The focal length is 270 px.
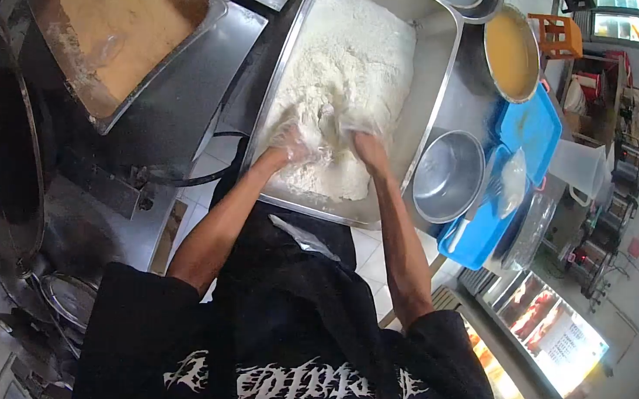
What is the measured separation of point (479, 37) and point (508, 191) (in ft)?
1.635

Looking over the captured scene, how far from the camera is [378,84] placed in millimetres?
575

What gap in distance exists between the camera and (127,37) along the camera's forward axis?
0.370 meters

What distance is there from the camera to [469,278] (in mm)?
2060

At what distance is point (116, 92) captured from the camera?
40.7 cm

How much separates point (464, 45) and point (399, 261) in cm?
62.9

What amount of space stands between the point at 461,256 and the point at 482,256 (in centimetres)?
16.5

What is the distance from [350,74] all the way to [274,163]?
281mm

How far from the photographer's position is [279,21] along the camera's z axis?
487mm

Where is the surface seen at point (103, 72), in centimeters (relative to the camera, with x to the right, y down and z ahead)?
(-45.2, -26.3, 37.8)

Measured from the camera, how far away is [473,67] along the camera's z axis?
0.630m

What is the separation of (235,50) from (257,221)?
35.8cm

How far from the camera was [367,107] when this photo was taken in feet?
1.906

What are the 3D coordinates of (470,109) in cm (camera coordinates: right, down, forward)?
(45.1, -25.2, 66.5)

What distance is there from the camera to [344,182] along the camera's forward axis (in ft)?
2.056

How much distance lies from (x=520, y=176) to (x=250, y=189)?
0.833m

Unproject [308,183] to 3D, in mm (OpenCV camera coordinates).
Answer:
(-24, -35, 586)

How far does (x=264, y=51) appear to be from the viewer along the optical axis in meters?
0.648
